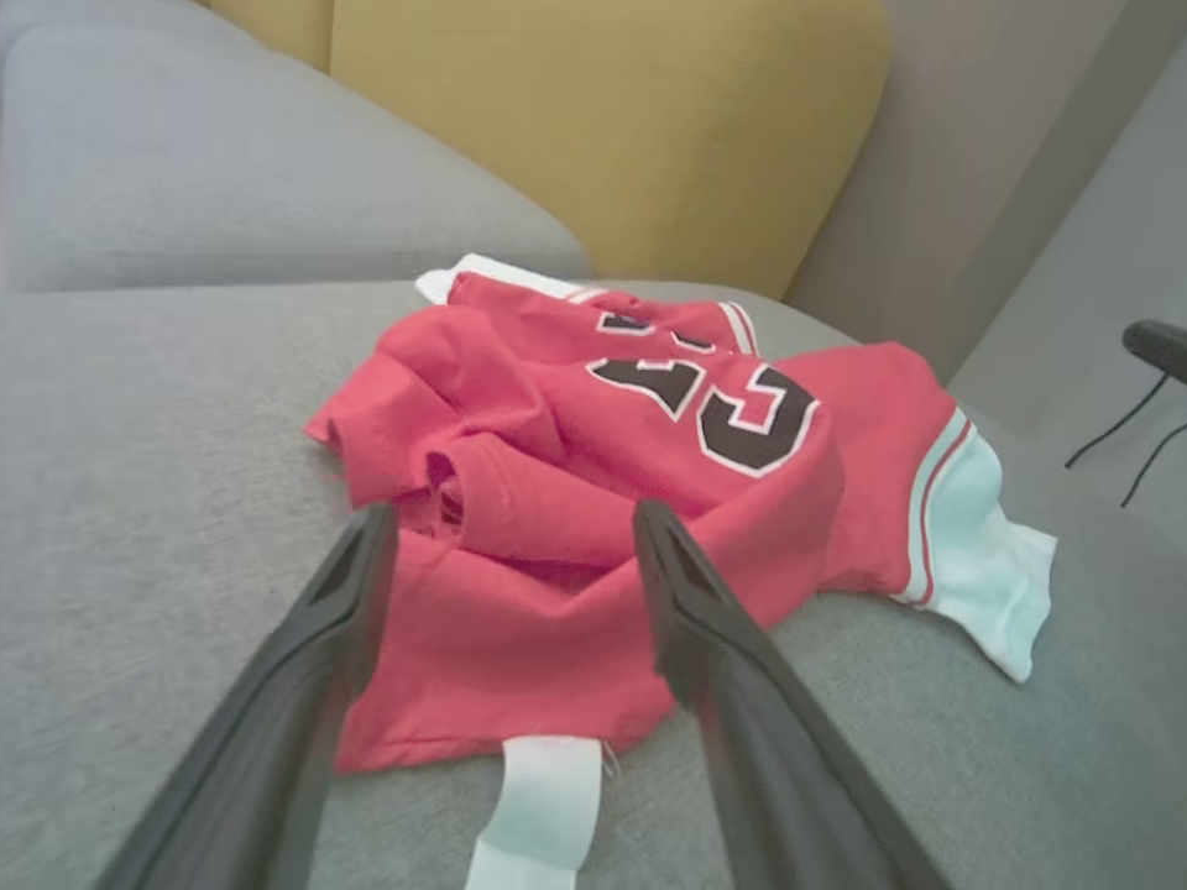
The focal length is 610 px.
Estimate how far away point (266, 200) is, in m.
0.519
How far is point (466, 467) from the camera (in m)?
0.162
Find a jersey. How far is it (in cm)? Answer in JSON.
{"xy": [610, 496], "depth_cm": 18.7}
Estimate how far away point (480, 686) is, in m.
0.157
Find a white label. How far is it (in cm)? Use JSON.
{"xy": [540, 804], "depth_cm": 14.2}
